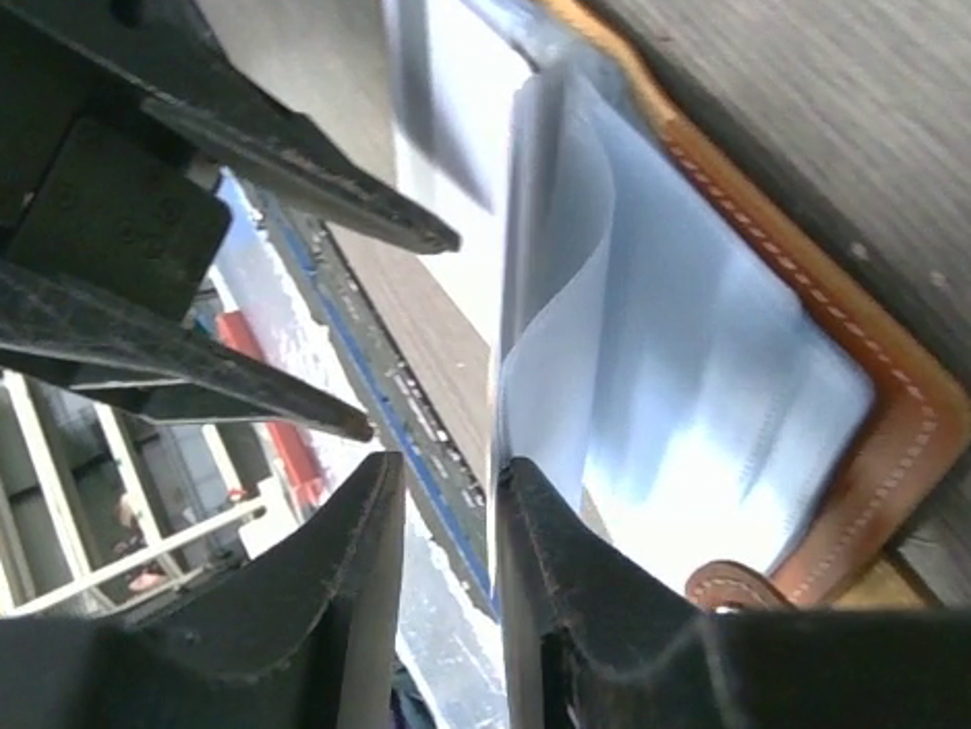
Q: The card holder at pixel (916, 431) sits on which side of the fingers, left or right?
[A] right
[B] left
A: [A]
